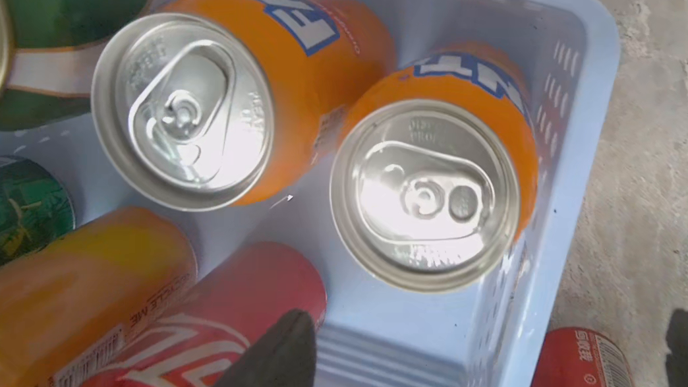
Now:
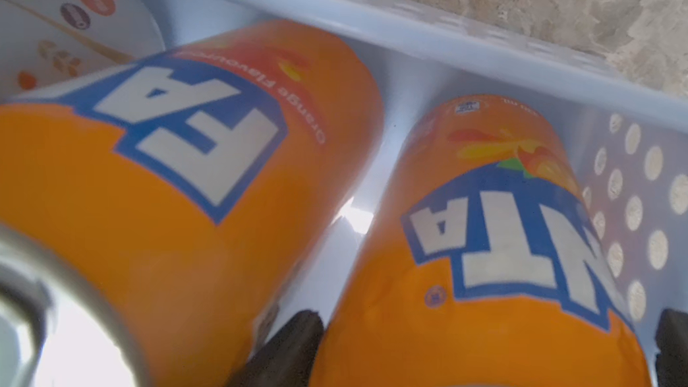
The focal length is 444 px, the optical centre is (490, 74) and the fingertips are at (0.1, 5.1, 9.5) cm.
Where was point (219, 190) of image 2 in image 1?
[308, 42]
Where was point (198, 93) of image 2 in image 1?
[293, 3]
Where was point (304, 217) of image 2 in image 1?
[347, 87]
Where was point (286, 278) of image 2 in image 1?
[336, 110]
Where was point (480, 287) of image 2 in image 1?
[427, 73]
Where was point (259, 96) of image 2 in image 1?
[324, 15]
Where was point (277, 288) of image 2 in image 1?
[332, 111]
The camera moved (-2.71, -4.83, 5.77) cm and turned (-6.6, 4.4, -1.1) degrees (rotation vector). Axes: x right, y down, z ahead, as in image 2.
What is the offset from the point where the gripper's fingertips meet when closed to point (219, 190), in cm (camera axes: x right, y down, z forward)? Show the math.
Match in image 1: (308, 42)
Lens distortion: small
With the camera's turn undone = (308, 42) rotated by (6.6, -4.4, 1.1) degrees = (265, -16)
Parallax in y = -16 - 190 = -206 px
Pixels from centre = -16 - 74 = -90 px
Depth = (focal length * move down - pixels from centre * move ahead) / parallax = (444 * (-4.83) - (-90) * 5.77) / (-206) = (-2144.52 - (-519.3)) / (-206) = -1625.22 / (-206) = 7.9 cm
Right of the camera ~ -4.8 cm
Down from the camera ~ 1.9 cm
From the fingertips = (right, down, depth) - fingertips = (-4.8, 1.9, 7.9) - (0.1, 5.1, 9.5) = (-4.9, -3.2, -1.6) cm
Is that point where the fingertips would close? no
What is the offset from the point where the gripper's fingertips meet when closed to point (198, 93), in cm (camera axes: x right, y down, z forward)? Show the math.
Match in image 1: (293, 3)
Lens distortion: small
With the camera's turn undone = (293, 3) rotated by (6.6, -4.4, 1.1) degrees = (247, -59)
Parallax in y = -59 - 93 = -152 px
Pixels from centre = -59 - 74 = -133 px
Depth = (focal length * move down - pixels from centre * move ahead) / parallax = (444 * (-4.83) - (-133) * 5.77) / (-152) = (-2144.52 - (-767.41)) / (-152) = -1377.11 / (-152) = 9.1 cm
Right of the camera = (x - centre x) * depth / focal length = (198 - 490) * 9.1 / 444 = -6.0 cm
Down from the camera = (y - centre y) * depth / focal length = (93 - 74) * 9.1 / 444 = 0.4 cm
From the fingertips = (right, down, depth) - fingertips = (-6.0, 0.4, 9.1) - (0.1, 5.1, 9.5) = (-6.1, -4.7, -0.4) cm
Is that point where the fingertips would close? no
